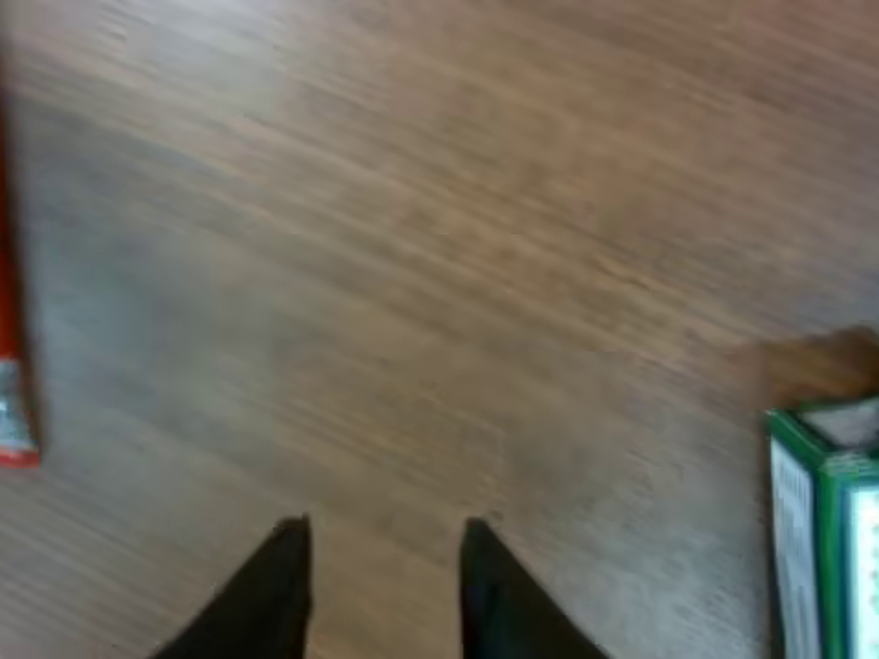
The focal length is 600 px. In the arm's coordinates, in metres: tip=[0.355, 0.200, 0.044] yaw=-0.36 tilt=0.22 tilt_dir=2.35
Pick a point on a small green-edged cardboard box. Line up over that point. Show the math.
Small green-edged cardboard box: pixel (876, 454)
Going straight down, the gripper lands at: (430, 394)
Error right in the picture ≈ 0.081 m
Error up in the picture ≈ 0.010 m (measured parallel to the ground, though from here the point appears below the landing spot)
Picture right, in the arm's axes = (cos(yaw), sin(yaw)) = (cos(-0.36), sin(-0.36)) = (0.936, -0.352)
Picture up, in the arm's axes = (-sin(yaw), cos(yaw)) = (0.352, 0.936)
Move = error right × picture right + error up × picture up = 0.081 × (0.936, -0.352) + 0.010 × (0.352, 0.936) = (0.079, -0.019) m
New position = tip + move = (0.355, 0.200) + (0.079, -0.019) = (0.434, 0.181) m
Distance to move = √(0.079² + (-0.019)²) = 0.081 m
Already lined up (within 0.02 m)? 0.081 ≥ 0.02, so no
